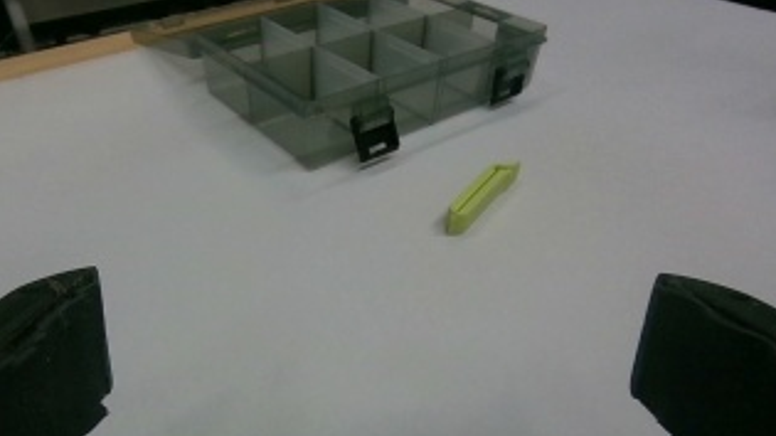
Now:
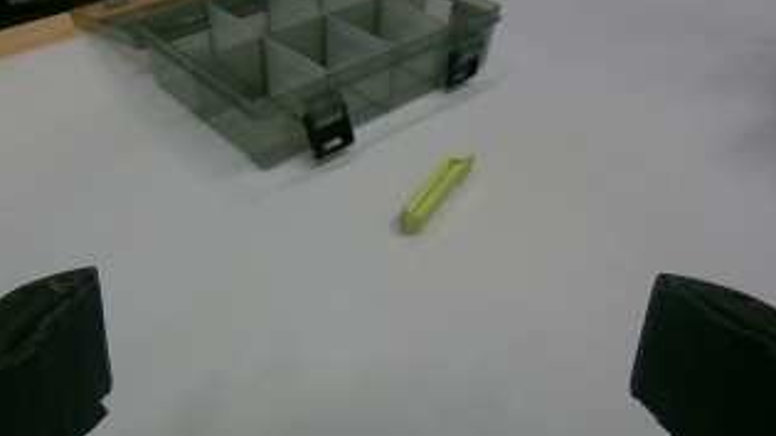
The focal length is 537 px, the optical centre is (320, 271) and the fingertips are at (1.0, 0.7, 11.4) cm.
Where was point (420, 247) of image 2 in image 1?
[462, 248]
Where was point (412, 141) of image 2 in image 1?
[456, 151]
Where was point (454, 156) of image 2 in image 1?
[499, 162]
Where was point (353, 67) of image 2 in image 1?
[401, 75]
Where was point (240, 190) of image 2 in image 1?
[283, 191]
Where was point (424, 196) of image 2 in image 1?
[470, 197]
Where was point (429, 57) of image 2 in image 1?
[476, 72]
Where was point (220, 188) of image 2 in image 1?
[263, 188]
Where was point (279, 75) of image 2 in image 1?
[327, 82]
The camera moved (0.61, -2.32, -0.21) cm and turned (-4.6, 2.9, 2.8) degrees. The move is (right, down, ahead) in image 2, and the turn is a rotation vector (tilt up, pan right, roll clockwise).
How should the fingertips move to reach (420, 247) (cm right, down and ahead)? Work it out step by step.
In image 1: (462, 248)
Lens distortion: small
Corrected for the turn = (462, 248) rotated by (4.6, -2.9, -2.8) degrees = (432, 199)
Shift in y = 199 − 247 = -48 px
Pixels from centre = 199 − 271 = -72 px
Depth = (focal length × move down − pixels from centre × move ahead) ÷ shift = (537 × (-2.32) − (-72) × (-0.21)) ÷ (-48) = (-1245.84 − 15.12) ÷ (-48) = -1260.96 ÷ (-48) = 26.3 cm
Right of the camera = (x − centre x) × depth ÷ focal length = (420 − 320) × 26.3 ÷ 537 = 4.9 cm
Down from the camera = (y − centre y) × depth ÷ focal length = (247 − 271) × 26.3 ÷ 537 = -1.2 cm
From the fingertips = (right, down, depth) − fingertips = (4.9, -1.2, 26.3) − (1.0, 0.7, 11.4) = (3.9, -1.9, 14.9) cm
Between the fingers? no
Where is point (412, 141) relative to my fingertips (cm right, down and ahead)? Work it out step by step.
In image 1: (456, 151)
Lens distortion: small
Corrected for the turn = (456, 151) rotated by (4.6, -2.9, -2.8) degrees = (423, 100)
Shift in y = 100 − 141 = -41 px
Pixels from centre = 100 − 271 = -171 px
Depth = (focal length × move down − pixels from centre × move ahead) ÷ shift = (537 × (-2.32) − (-171) × (-0.21)) ÷ (-41) = (-1245.84 − 35.91) ÷ (-41) = -1281.75 ÷ (-41) = 31.3 cm
Right of the camera = (x − centre x) × depth ÷ focal length = (412 − 320) × 31.3 ÷ 537 = 5.4 cm
Down from the camera = (y − centre y) × depth ÷ focal length = (141 − 271) × 31.3 ÷ 537 = -7.6 cm
From the fingertips = (right, down, depth) − fingertips = (5.4, -7.6, 31.3) − (1.0, 0.7, 11.4) = (4.4, -8.3, 19.9) cm
Between the fingers? no
